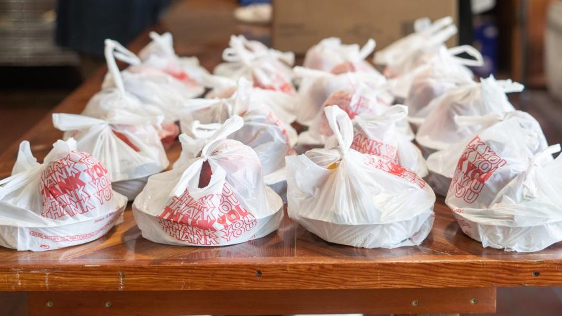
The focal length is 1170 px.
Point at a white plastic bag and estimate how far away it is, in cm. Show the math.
Pixel: (210, 197)
Edges: (135, 221), (262, 180)
Span in pixels = sqrt((262 - 135)^2 + (221 - 180)^2) = 133 px
Actual span ≈ 22.6 cm
Depth = focal length * actual span / span in pixels = 1170 * 22.6 / 133 = 198.8 cm
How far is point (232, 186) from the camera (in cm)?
200.4
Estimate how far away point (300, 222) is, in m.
2.016
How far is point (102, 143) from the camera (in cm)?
218.5
